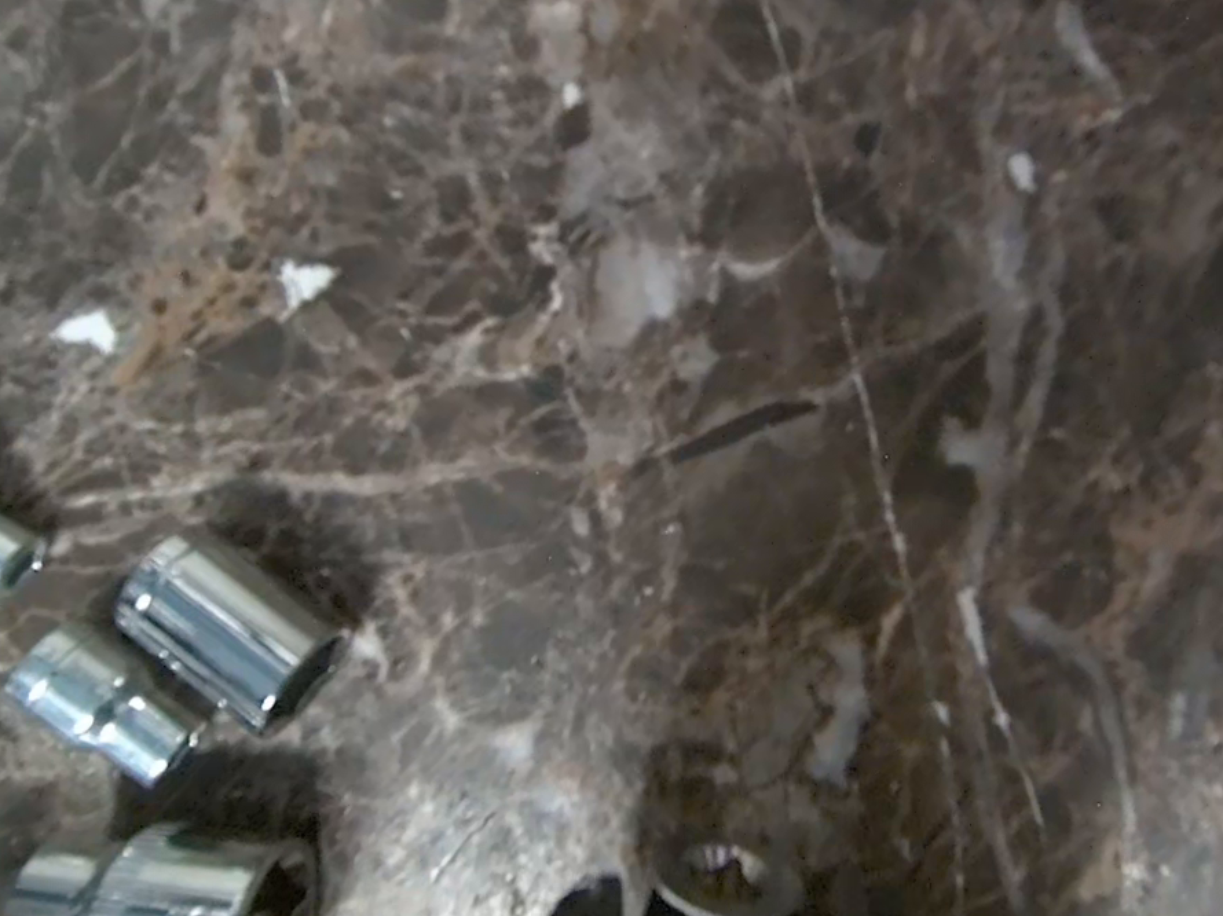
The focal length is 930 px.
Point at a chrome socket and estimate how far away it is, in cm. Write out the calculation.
Location: (219, 620)
Edge pixels: (141, 564), (312, 688)
Span in the image = sqrt((312 - 141)**2 + (688 - 564)**2) = 211 px
Actual span ~ 2.2 cm
Distance = focal length * actual span / span in the image = 930 * 2.2 / 211 = 9.7 cm
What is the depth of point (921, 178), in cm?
9.8
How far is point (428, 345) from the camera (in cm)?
10.7
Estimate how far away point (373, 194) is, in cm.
10.7
